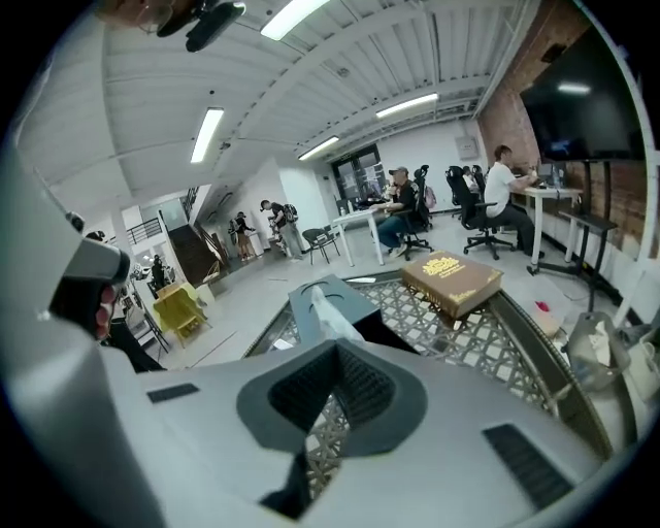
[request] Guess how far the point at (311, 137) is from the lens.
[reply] 3.27 m.
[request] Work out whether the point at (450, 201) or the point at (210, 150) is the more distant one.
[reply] The point at (450, 201).
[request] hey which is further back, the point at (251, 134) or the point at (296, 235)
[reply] The point at (296, 235).
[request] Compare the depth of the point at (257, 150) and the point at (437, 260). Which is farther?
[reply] The point at (257, 150).
